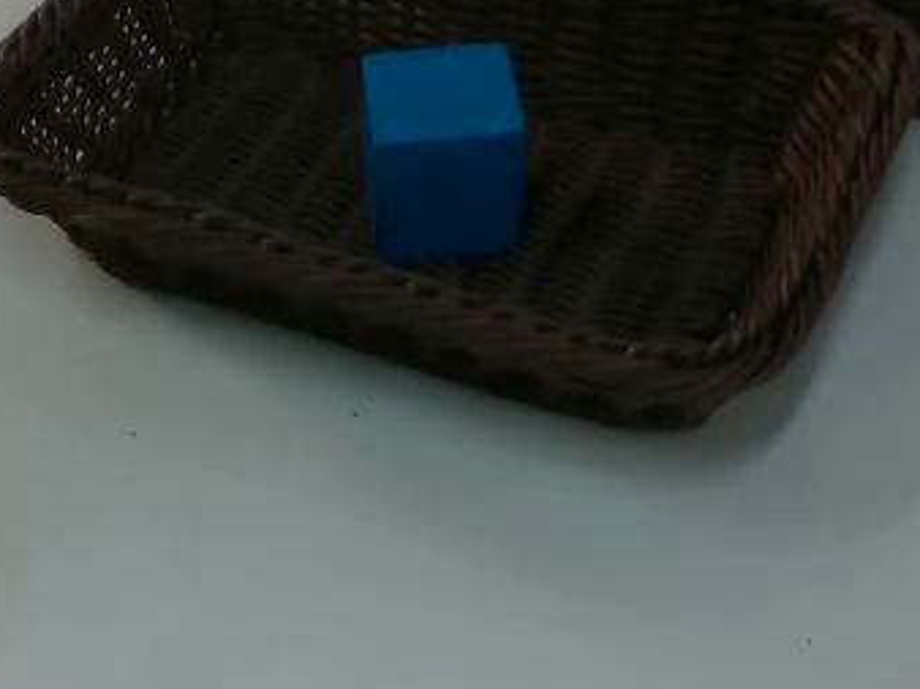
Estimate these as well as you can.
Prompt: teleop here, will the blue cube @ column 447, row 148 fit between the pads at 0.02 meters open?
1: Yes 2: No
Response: 2

